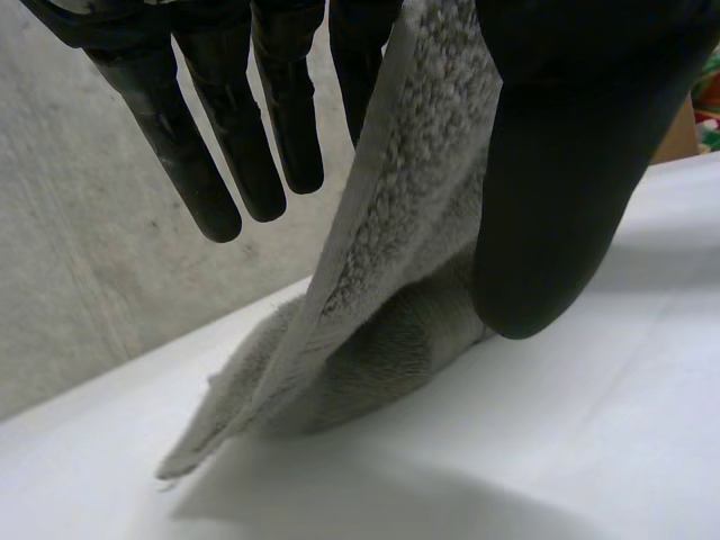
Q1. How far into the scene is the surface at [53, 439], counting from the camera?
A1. about 37 cm

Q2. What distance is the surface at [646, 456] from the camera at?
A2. about 17 cm

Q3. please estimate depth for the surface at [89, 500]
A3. about 25 cm

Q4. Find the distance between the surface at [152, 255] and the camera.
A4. about 58 cm

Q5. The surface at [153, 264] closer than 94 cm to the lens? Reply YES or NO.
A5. YES

